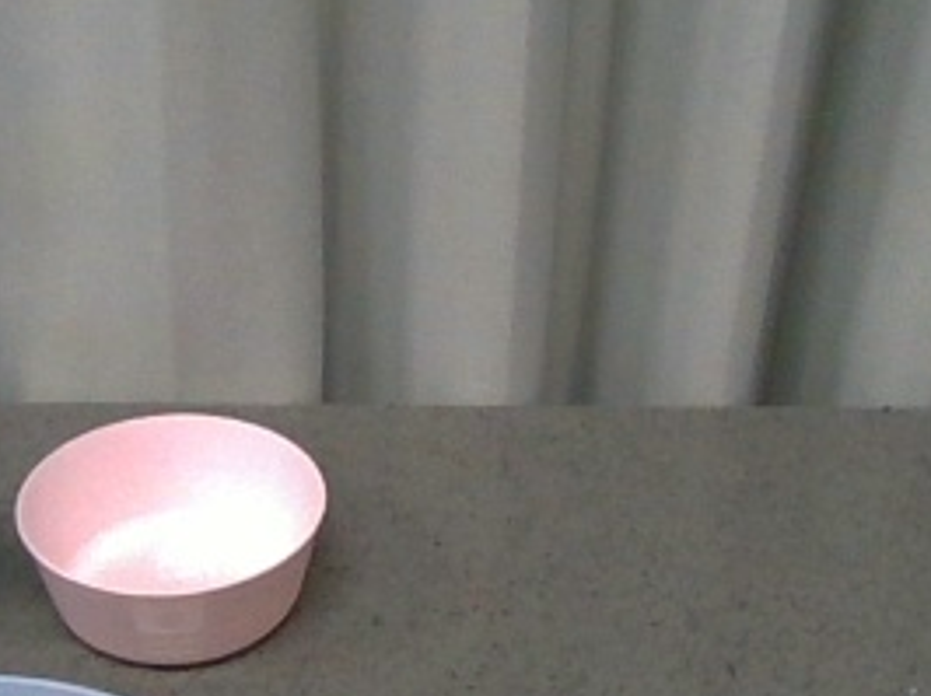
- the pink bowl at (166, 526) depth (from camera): 59.1 centimeters
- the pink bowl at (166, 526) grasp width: 11.3 centimeters
